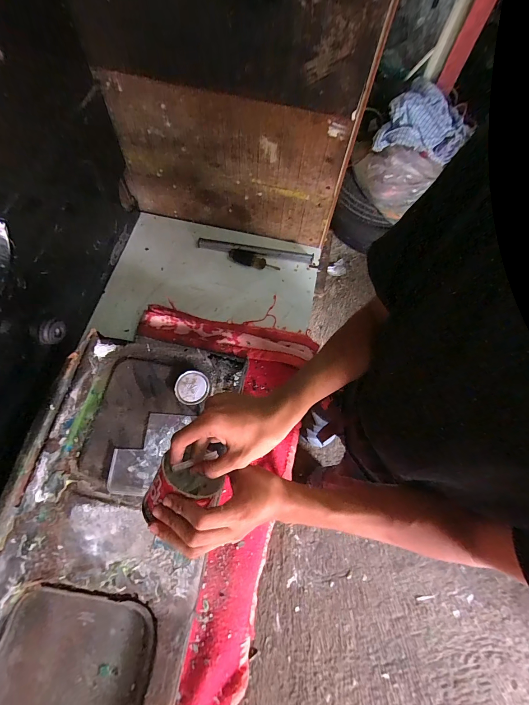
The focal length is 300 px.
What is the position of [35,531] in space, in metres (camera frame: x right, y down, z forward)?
(-0.411, 0.321, 0.542)

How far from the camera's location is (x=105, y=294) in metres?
0.790

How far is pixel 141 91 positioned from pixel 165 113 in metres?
0.063

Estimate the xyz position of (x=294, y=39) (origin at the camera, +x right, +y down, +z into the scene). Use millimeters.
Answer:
(50, -518, 501)

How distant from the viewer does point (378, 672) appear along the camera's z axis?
1.071m

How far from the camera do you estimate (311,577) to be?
1172 millimetres

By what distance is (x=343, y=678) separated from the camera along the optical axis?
1059mm

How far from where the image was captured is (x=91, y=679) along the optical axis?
0.495 meters

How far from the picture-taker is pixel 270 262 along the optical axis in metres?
0.859

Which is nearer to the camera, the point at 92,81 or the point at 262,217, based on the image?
the point at 92,81

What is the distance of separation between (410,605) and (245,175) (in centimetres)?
157.2

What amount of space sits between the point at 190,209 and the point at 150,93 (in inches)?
10.66

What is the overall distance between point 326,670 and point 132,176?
67.41 inches

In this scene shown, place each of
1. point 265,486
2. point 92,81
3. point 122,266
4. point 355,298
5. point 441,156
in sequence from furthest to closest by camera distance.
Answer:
point 355,298
point 441,156
point 122,266
point 92,81
point 265,486

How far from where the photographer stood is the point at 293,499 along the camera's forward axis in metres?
0.358

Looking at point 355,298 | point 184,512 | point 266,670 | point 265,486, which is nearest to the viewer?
point 184,512

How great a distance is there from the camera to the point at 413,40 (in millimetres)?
1459

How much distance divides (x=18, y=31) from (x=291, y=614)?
1648mm

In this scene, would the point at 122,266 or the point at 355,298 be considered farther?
the point at 355,298

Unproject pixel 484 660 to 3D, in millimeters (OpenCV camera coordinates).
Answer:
(798, 1119, 1097)

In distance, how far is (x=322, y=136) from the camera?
2.027 ft

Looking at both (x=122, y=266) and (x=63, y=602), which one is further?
(x=122, y=266)

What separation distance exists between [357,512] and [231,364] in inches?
15.93
